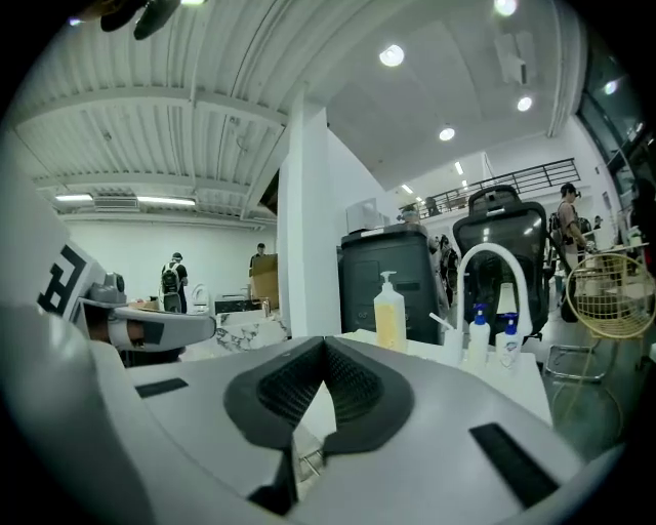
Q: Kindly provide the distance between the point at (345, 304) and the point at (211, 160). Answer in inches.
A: About 112.2 in.
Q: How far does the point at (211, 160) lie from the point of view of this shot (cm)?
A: It's 185.9 cm away.
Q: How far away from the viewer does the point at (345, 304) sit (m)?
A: Looks like 0.955 m.
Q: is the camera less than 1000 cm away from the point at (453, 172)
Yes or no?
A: Yes.
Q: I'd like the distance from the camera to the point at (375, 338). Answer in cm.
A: About 60.8 cm from the camera.
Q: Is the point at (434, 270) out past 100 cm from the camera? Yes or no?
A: No.
